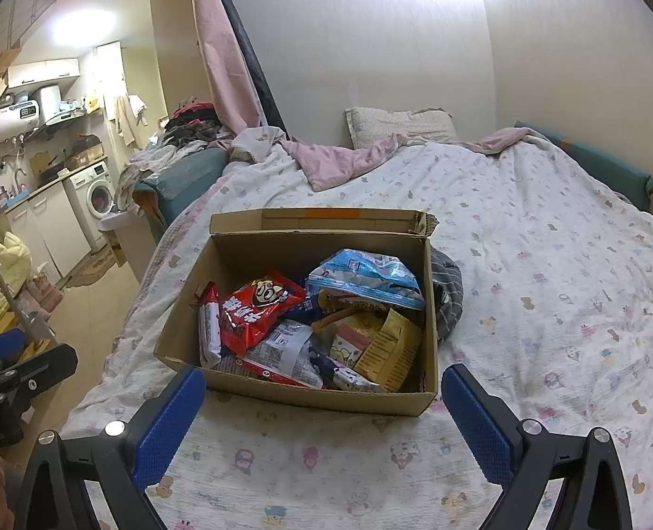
Q1. How do point (x=417, y=304) and point (x=523, y=263) compare, which is closer to the camera?
A1. point (x=417, y=304)

Q2. need distance point (x=417, y=304) to point (x=105, y=209)
[centimetres] Just the number.
A2. 305.2

Q3. How distant is point (x=523, y=263) from point (x=393, y=121)? [centimetres] Just the number.
A3. 131.3

Q4. What is the distance between point (x=250, y=138) and point (x=125, y=185), measured point to point? [centimetres] Just the number.
A4. 47.7

Q5. Looking at this photo, what's the depth of point (x=434, y=54)? [centimetres] Just the number.
A5. 131.1

Q6. Could you estimate how far point (x=125, y=185) is from the camera? [centimetres] Just the number.
A6. 79.6

Q7. Point (x=393, y=121) is how far from the camera? [centimetres] Just the number.
A7. 145.9

Q8. Identify the one closer to the camera: point (x=105, y=209) or point (x=250, y=138).
A8. point (x=250, y=138)

